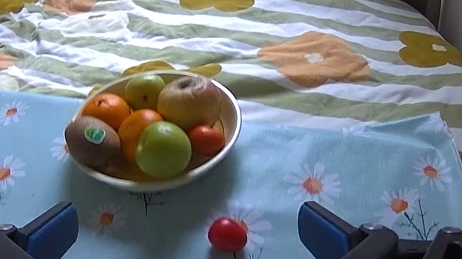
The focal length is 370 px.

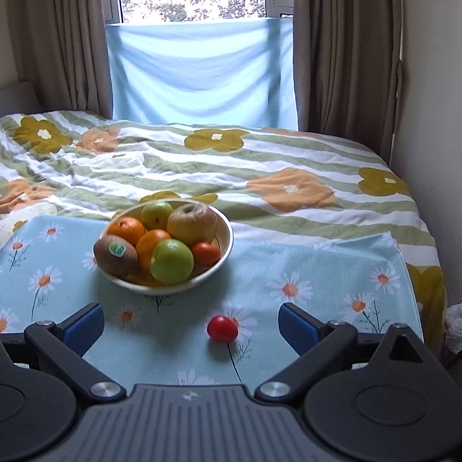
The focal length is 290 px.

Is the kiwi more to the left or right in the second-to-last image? left
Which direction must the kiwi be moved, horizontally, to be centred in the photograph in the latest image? right
